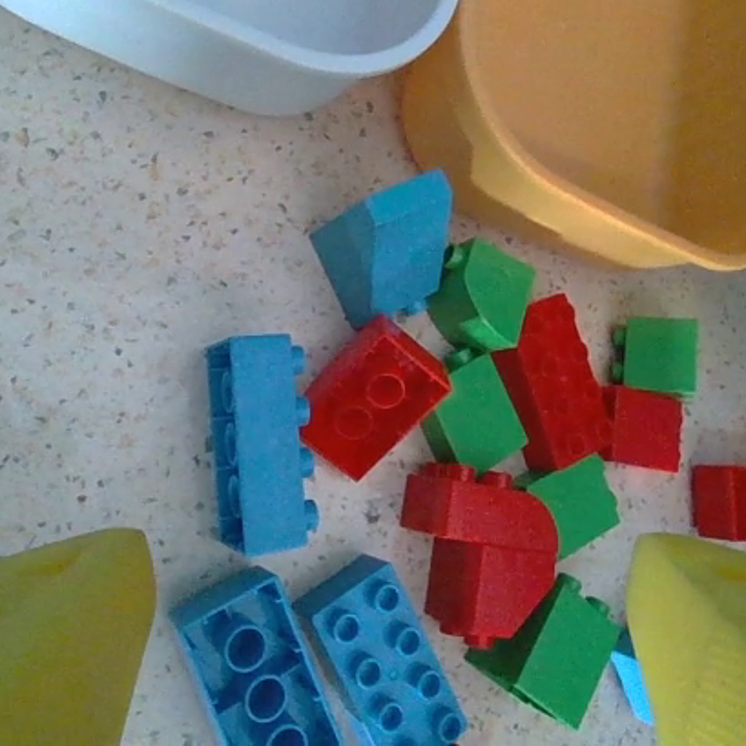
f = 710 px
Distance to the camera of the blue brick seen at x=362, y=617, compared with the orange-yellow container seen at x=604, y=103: closer.
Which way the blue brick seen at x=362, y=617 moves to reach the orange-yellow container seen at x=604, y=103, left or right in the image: right.
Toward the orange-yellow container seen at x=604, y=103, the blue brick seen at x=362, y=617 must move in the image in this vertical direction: up.
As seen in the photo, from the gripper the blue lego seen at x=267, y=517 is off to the left.
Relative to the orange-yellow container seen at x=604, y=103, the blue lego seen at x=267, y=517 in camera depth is closer.
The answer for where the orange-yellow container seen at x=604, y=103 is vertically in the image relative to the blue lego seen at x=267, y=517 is up.
